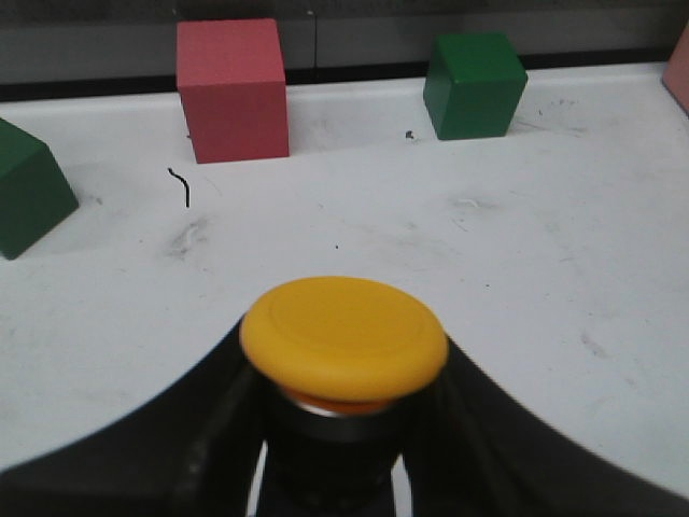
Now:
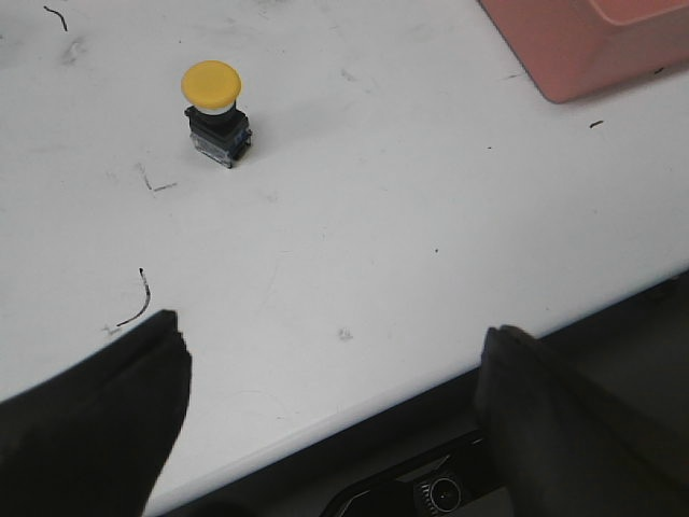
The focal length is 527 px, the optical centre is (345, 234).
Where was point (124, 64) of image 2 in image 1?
[252, 268]
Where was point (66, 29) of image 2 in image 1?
[187, 205]
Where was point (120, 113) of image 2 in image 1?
hidden
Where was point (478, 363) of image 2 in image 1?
out of view
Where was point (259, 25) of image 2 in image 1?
[453, 238]
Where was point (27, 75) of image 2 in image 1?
[114, 264]
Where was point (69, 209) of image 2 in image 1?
out of view
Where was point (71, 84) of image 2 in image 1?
[170, 288]
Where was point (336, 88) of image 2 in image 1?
[572, 366]
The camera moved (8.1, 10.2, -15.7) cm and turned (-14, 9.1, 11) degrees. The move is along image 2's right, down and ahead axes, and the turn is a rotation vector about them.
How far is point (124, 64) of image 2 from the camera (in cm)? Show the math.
Match in image 1: (252, 268)
Lens distortion: small
Without the rotation = (252, 268) rotated by (14, -9.1, -11) degrees = (157, 164)
Shift in y = 164 − 64 = 100 px
Pixels from centre = 164 − 234 = -70 px
Depth = (focal length × move down − pixels from centre × move ahead) / shift = (527 × 10.2 − (-70) × (-15.7)) / 100 = (5375.4 − 1099) / 100 = 4276.4 / 100 = 42.8 cm
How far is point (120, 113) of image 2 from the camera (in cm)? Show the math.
Match in image 1: hidden, so can't triangulate
Depth ≈ 41.4 cm
